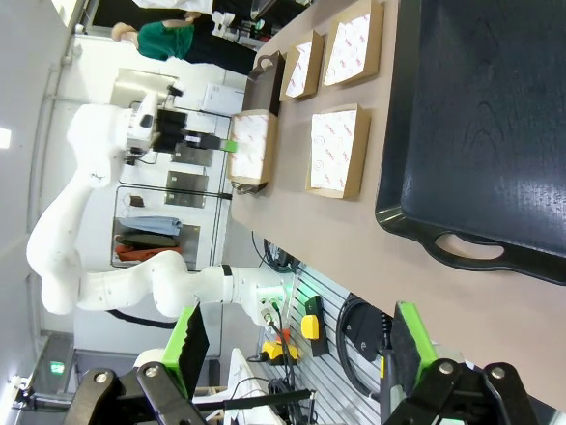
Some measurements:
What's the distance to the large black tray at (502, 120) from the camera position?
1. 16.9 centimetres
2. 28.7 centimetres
2. 28.7 centimetres
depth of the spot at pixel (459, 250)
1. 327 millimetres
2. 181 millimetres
1. 327 millimetres
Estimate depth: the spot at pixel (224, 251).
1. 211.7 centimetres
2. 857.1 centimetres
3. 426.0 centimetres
3. 426.0 centimetres
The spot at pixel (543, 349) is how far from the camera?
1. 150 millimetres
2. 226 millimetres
2. 226 millimetres
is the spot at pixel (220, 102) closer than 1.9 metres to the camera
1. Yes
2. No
2. No
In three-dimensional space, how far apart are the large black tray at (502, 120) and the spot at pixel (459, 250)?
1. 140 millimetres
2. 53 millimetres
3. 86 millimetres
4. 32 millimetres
1. 140 millimetres
